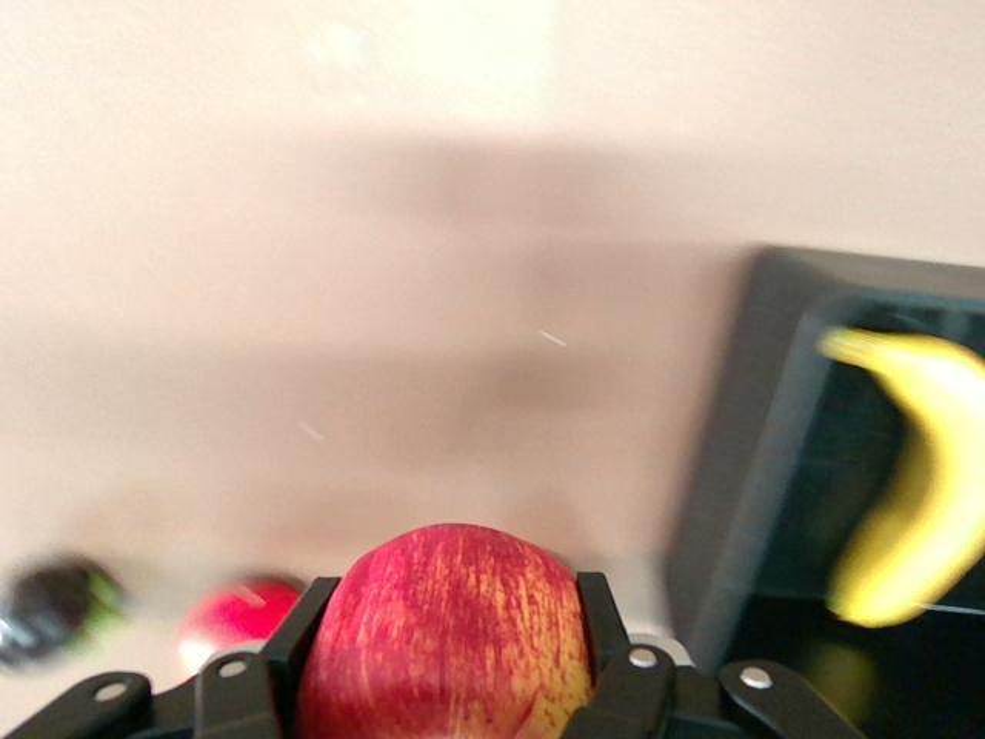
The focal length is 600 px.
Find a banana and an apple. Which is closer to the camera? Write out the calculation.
Banana: at (914, 545), depth ~ 31.9 cm
Apple: at (453, 630), depth ~ 11.3 cm
Compare the depths: 11.3 < 31.9
Answer: apple
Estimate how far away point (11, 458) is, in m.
0.351
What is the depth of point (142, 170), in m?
0.275
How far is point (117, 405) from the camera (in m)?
0.333
